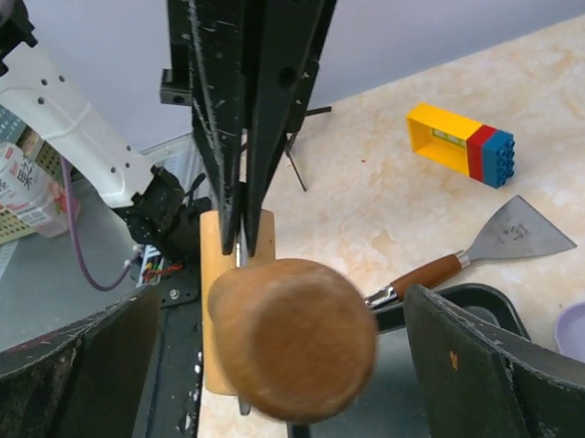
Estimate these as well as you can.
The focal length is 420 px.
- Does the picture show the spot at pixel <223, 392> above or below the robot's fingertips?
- Below.
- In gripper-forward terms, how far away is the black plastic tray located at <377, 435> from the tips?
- 3 cm.
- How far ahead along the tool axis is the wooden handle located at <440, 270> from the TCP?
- 18 cm.
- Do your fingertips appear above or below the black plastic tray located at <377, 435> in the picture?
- Above.
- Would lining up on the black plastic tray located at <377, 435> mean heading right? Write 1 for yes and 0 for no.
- 1
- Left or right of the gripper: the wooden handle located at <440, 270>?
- Right.
